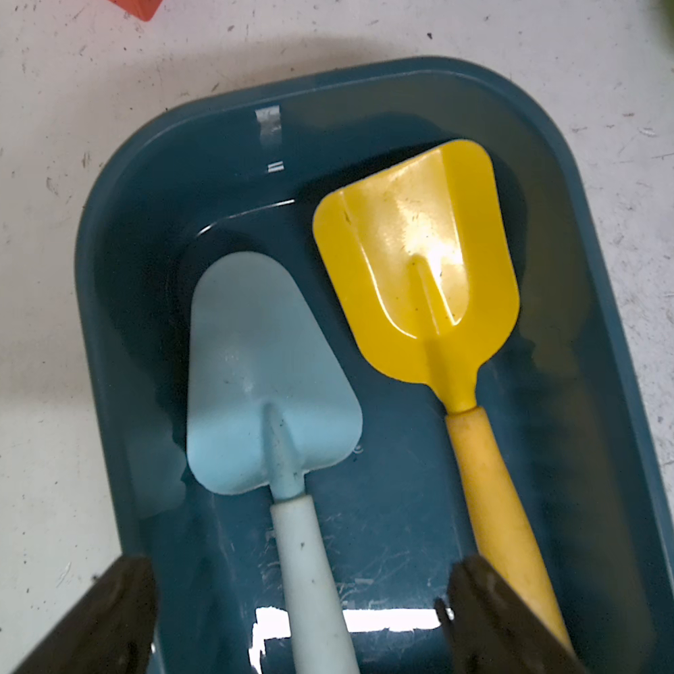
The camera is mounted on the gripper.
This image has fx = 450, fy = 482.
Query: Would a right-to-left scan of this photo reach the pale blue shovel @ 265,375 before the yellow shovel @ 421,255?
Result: no
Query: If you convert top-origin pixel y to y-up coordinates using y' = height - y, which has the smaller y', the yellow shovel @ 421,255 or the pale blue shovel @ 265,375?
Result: the pale blue shovel
